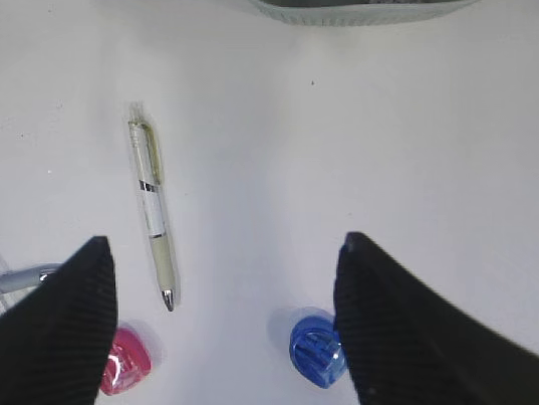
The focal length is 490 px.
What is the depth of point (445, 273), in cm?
32.6
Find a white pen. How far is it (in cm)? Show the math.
Position in the image: (146, 151)
Endpoints: (137, 106), (173, 310)
Size in the image = √((173 − 137)² + (310 − 106)²) = 207 px
Physical size ≈ 14.9 cm
Depth = focal length × physical size ÷ size in the image = 490 × 14.9 ÷ 207 = 35.3 cm
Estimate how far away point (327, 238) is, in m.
0.339
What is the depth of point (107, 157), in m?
0.365
